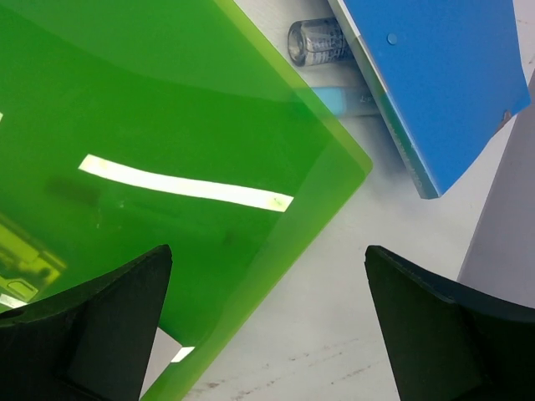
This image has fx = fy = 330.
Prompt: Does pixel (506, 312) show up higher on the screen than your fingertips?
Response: no

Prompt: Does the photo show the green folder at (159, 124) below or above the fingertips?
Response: above

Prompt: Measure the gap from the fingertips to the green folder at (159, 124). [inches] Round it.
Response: 5

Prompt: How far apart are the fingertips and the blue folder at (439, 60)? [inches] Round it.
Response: 9

